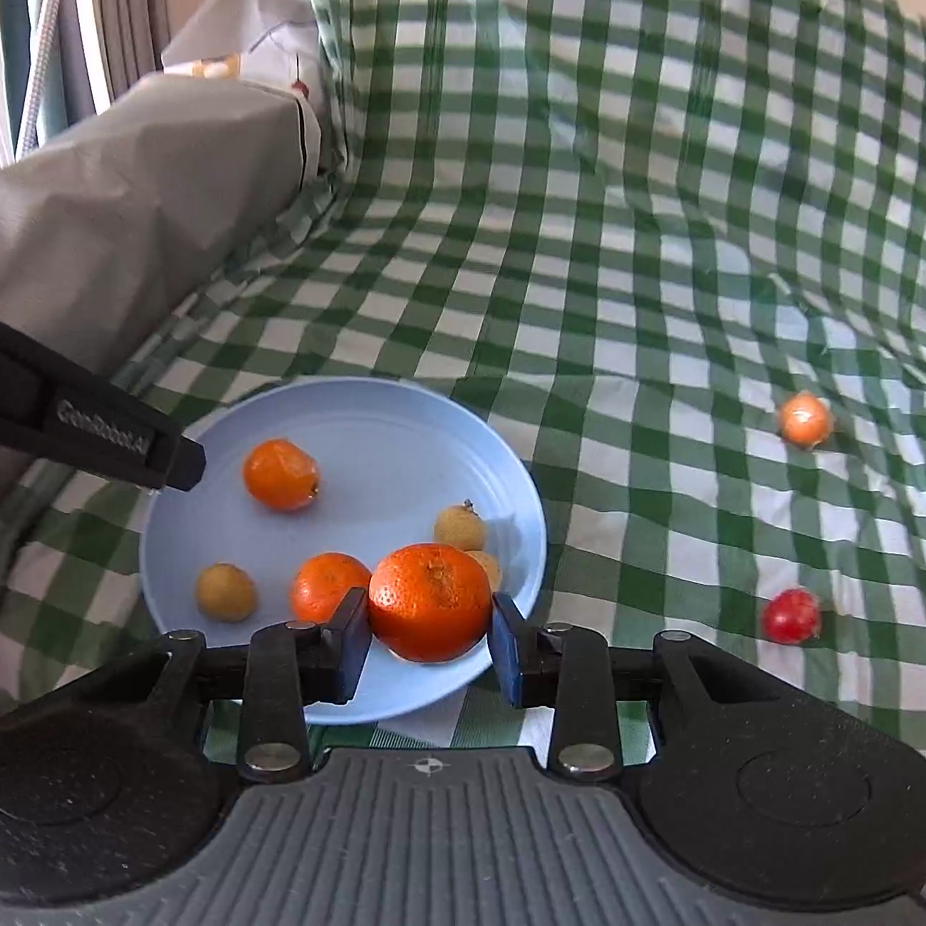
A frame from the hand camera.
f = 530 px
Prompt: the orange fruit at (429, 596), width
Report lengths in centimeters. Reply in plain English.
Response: The orange fruit at (429, 596) is approximately 3.0 centimeters in width.

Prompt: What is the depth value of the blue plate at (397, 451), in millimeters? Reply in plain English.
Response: The z-distance from the camera to the blue plate at (397, 451) is 301 millimeters.

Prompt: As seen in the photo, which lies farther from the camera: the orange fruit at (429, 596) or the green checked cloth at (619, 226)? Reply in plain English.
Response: Between the orange fruit at (429, 596) and the green checked cloth at (619, 226), the one lying at greater depth is the green checked cloth.

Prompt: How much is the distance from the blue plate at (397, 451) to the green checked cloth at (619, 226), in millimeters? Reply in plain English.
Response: Measured point to point, the blue plate at (397, 451) and the green checked cloth at (619, 226) are 358 millimeters apart.

